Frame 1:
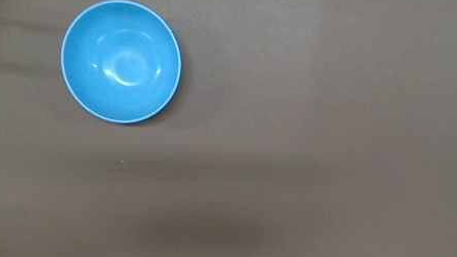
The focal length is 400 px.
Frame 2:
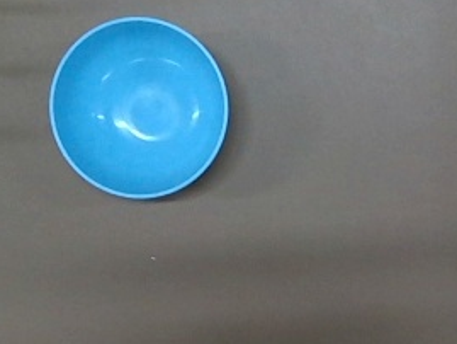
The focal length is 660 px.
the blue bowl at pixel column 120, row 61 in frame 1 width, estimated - 14 centimeters
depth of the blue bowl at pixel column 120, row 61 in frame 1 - 49 centimeters
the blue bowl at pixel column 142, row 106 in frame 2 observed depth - 54 centimeters
